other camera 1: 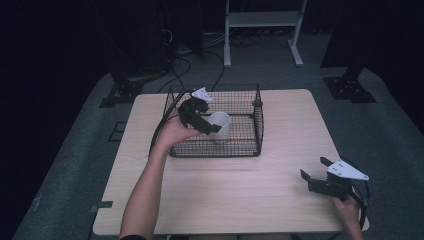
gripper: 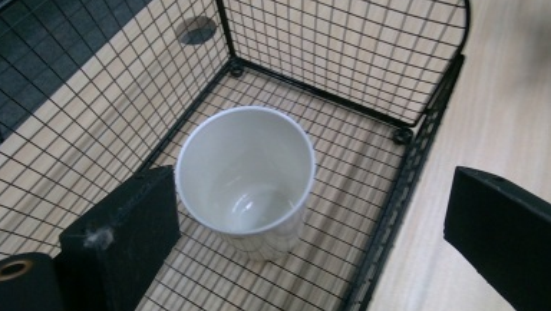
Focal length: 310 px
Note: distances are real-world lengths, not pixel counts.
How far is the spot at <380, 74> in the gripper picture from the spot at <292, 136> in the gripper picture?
7.5 in.

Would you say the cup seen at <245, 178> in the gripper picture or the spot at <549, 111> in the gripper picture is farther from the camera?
The spot at <549, 111> in the gripper picture.

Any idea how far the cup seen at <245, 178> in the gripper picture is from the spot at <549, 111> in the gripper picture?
11.8 in.

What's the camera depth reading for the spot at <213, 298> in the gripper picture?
9.2 in.

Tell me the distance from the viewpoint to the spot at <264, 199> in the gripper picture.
10.5 in.

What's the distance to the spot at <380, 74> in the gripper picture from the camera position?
12.8 in.

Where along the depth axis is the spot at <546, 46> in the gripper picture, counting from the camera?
13.0 in.

